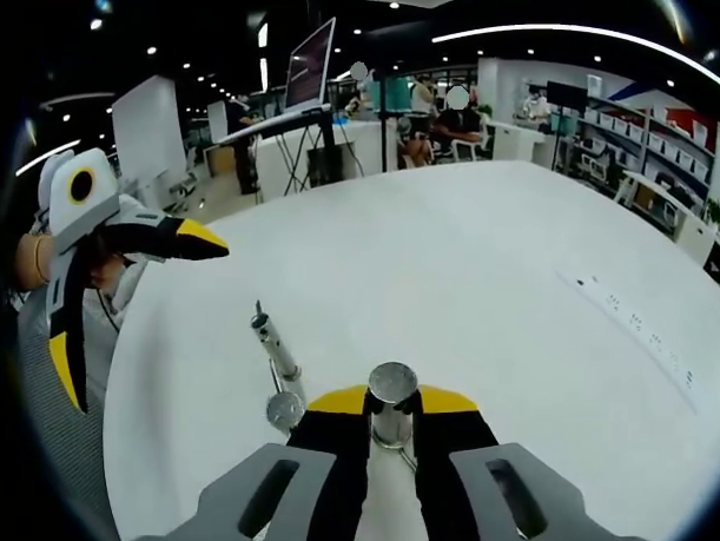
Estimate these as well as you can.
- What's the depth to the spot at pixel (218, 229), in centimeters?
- About 42.2 cm from the camera.
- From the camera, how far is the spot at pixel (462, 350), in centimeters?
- About 18.1 cm from the camera.
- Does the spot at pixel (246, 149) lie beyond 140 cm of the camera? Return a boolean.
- True
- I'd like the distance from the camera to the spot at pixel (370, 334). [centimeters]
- Roughly 20.6 cm.
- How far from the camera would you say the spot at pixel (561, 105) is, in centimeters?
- Approximately 199.9 cm.
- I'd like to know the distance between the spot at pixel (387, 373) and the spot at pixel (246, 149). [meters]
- About 3.679 m.
